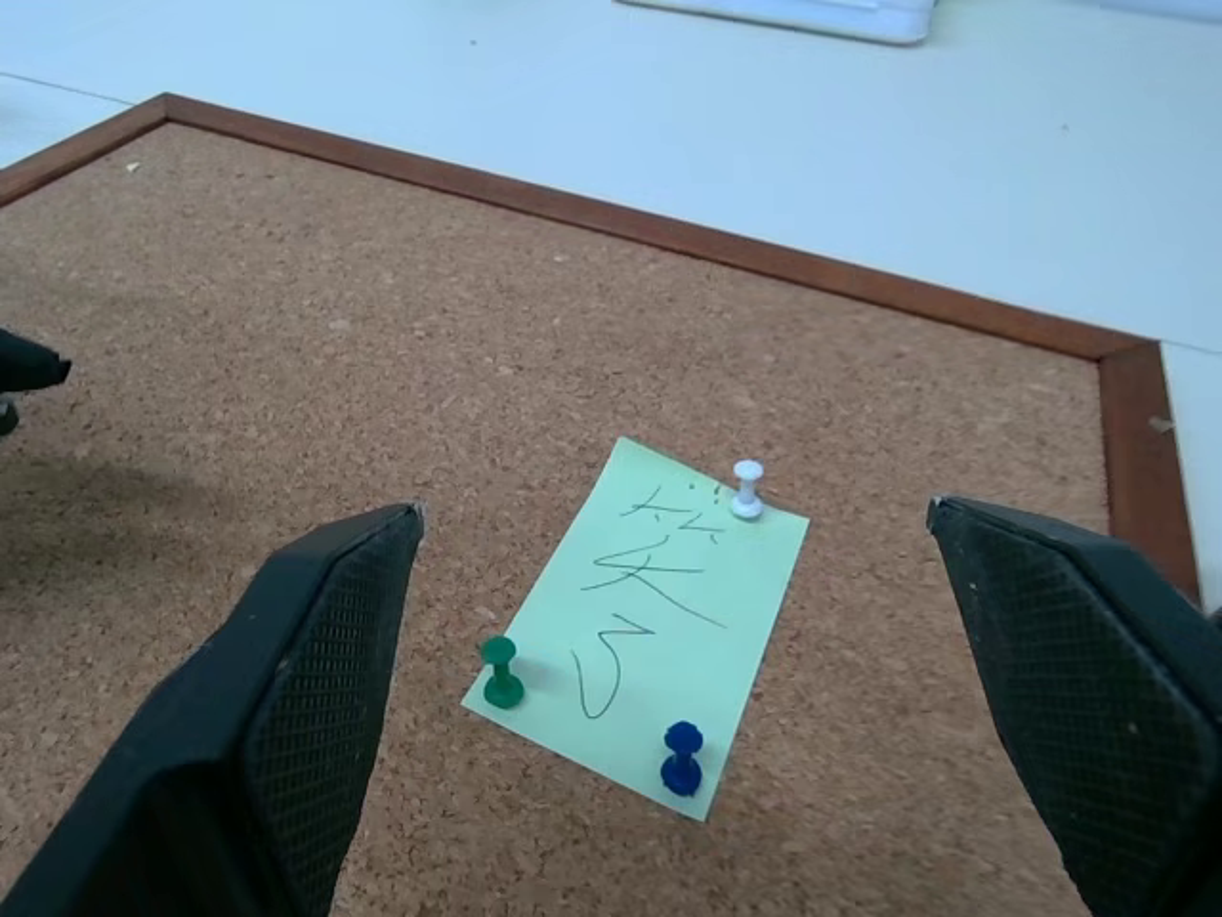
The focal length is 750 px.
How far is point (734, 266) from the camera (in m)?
0.250
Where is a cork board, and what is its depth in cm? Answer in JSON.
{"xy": [344, 365], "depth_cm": 20.9}
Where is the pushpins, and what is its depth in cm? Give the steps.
Pixel: (747, 490)
Opposite edges: (747, 459), (747, 518)
Span in pixels = 518 − 459 = 59 px
Actual span ≈ 1.4 cm
Depth = focal length × actual span ÷ span in pixels = 750 × 1.4 ÷ 59 = 17.8 cm
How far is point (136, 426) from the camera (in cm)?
19.0
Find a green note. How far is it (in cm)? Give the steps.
Pixel: (642, 619)
Opposite edges: (545, 569), (756, 673)
Span in pixels = √((756 − 545)² + (673 − 569)²) = 235 px
Actual span ≈ 4.9 cm
Depth = focal length × actual span ÷ span in pixels = 750 × 4.9 ÷ 235 = 15.6 cm
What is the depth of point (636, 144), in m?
0.332
